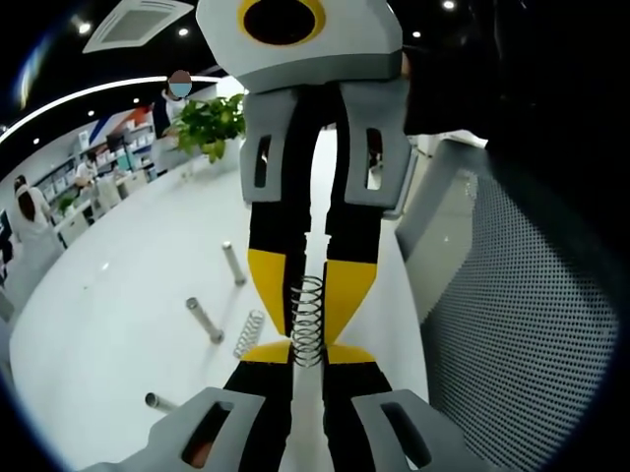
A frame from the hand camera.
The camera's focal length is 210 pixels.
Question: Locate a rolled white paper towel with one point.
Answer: Can't see any rolled white paper towel

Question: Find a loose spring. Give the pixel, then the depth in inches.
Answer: (248, 334), 7.2 in

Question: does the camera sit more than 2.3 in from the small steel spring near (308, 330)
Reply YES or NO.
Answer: YES

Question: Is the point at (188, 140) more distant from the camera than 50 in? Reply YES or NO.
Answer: NO

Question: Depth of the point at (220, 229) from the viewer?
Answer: 14.1 in

